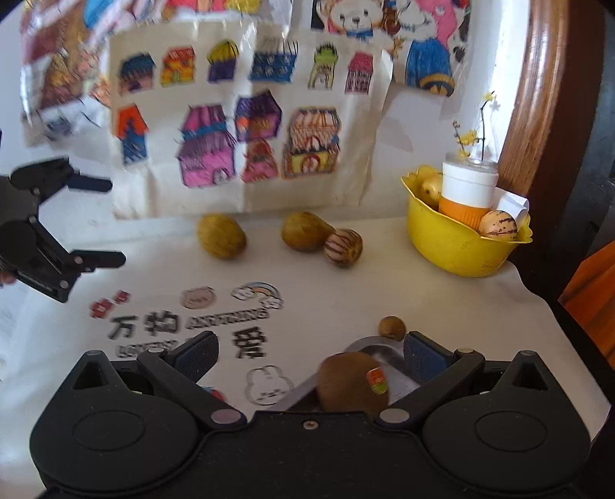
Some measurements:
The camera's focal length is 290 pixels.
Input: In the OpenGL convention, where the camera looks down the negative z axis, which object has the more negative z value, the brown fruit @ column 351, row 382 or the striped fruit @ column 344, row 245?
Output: The striped fruit.
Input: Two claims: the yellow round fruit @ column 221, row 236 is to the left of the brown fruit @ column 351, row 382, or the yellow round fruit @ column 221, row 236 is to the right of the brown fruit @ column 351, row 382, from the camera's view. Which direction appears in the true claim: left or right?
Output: Left.
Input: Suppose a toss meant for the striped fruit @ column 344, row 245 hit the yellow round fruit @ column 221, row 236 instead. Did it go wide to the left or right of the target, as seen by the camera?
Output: Left.
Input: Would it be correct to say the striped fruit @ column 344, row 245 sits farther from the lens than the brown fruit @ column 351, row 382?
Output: Yes.
